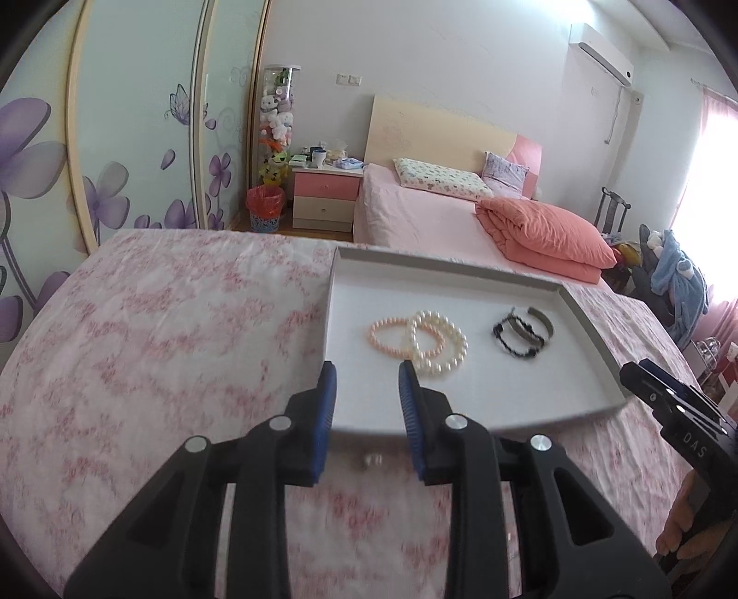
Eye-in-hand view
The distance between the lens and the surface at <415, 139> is 181.8 cm.
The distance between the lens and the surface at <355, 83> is 158.5 cm.
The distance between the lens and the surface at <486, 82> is 155.6 cm.
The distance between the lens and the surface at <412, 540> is 12.4 cm.
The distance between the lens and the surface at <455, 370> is 23.7 cm.
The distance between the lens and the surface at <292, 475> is 6.3 cm.
